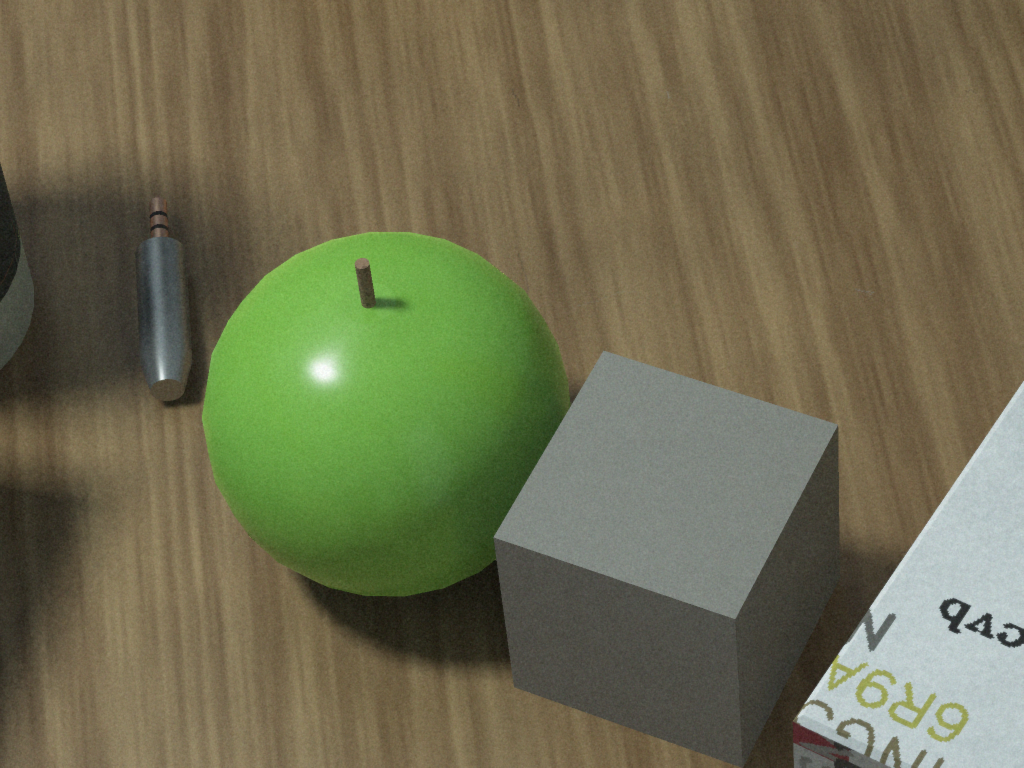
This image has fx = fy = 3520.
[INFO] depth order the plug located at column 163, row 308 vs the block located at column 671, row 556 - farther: the plug
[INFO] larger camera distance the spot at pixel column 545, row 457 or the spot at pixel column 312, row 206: the spot at pixel column 312, row 206
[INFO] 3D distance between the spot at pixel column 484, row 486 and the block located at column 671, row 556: 0.037 metres
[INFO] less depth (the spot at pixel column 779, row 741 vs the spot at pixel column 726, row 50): the spot at pixel column 779, row 741
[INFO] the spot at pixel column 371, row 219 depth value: 0.693 metres
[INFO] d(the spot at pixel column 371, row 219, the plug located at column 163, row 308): 0.049 metres
